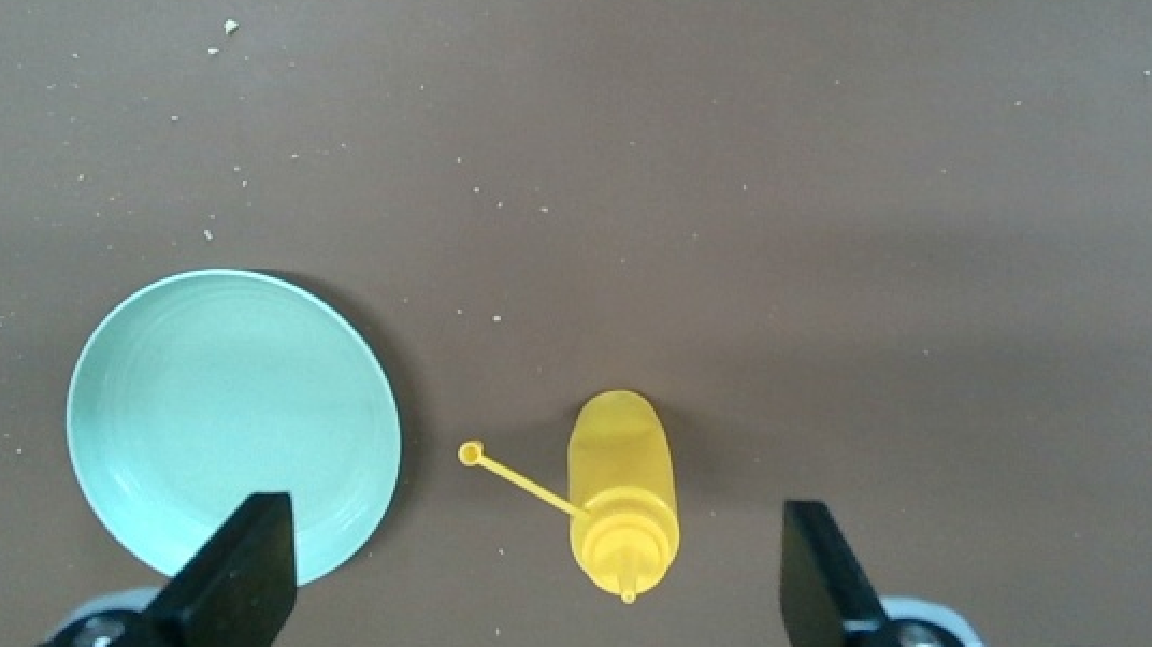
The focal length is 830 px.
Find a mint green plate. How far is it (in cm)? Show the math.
Position in the image: (220, 390)
Edges: (67, 411), (399, 437)
Size in pixels = sqrt((399 - 67)^2 + (437 - 411)^2) = 333 px
Real size: about 19.7 cm
Depth = focal length * real size / size in pixels = 830 * 19.7 / 333 = 49.1 cm
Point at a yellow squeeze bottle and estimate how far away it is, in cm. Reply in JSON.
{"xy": [622, 508], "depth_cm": 35.0}
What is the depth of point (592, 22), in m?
0.47
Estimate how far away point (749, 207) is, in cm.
48.2
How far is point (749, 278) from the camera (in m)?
0.49
